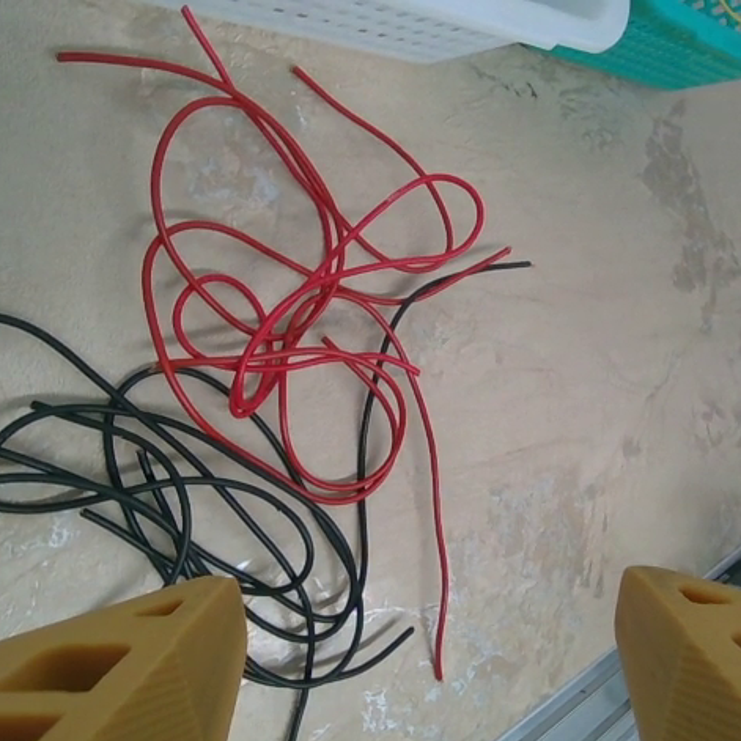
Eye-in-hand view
- To get to the white basket at (x=411, y=30) in this view, which way must the teal basket at (x=675, y=58) slide, left or right?
- left
- When the teal basket at (x=675, y=58) is moved over to the white basket at (x=411, y=30), does it end up farther from the camera or closer to it?
- closer
